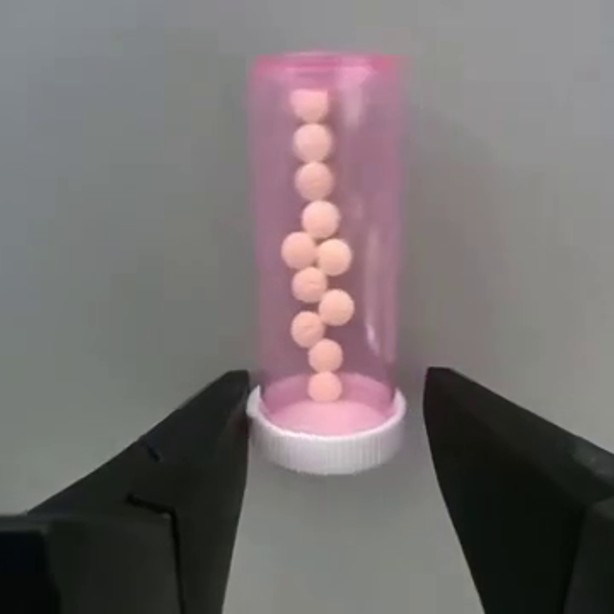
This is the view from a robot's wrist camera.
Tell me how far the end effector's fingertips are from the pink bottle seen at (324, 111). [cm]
5.4
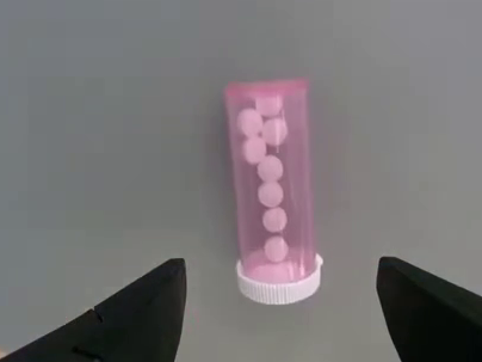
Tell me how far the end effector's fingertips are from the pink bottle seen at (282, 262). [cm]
1.4
